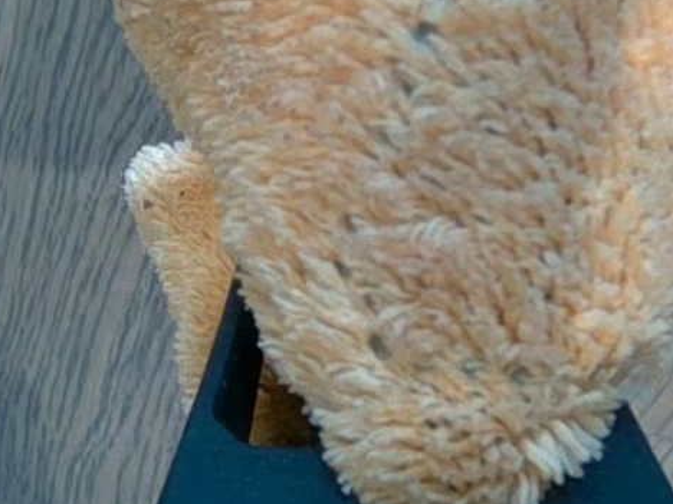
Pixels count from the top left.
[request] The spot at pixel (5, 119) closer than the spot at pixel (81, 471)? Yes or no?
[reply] yes
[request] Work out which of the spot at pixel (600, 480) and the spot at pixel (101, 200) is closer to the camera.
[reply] the spot at pixel (600, 480)
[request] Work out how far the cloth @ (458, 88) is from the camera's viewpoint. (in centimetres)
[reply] 7.3 cm
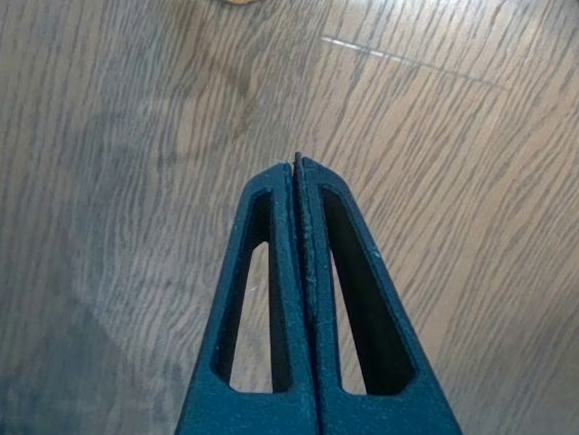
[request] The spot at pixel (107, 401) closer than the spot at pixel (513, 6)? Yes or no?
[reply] no
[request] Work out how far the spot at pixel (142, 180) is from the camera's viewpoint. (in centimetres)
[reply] 43.2 cm
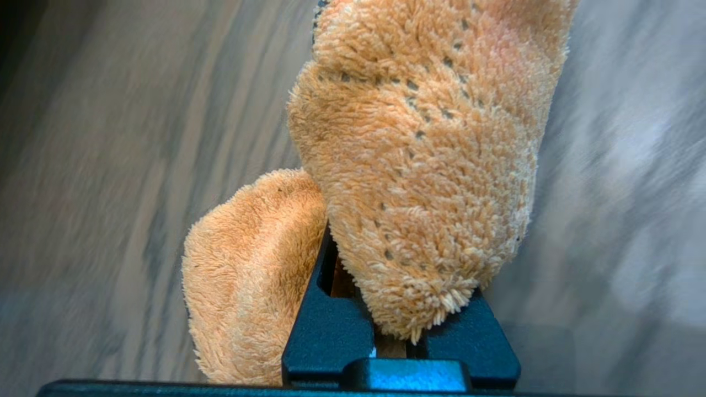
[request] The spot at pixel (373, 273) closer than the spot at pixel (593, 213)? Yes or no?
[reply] yes
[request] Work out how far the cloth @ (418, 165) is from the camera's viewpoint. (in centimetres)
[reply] 7.3 cm
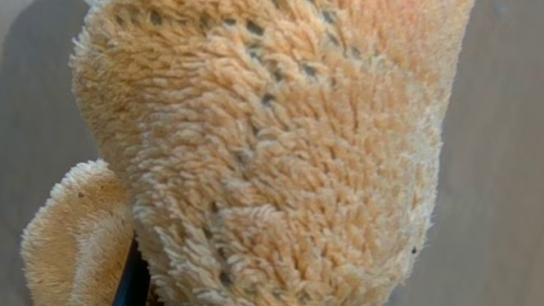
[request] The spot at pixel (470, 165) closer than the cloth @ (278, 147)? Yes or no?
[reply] no
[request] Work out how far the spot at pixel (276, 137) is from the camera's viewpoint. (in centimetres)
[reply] 7.5 cm
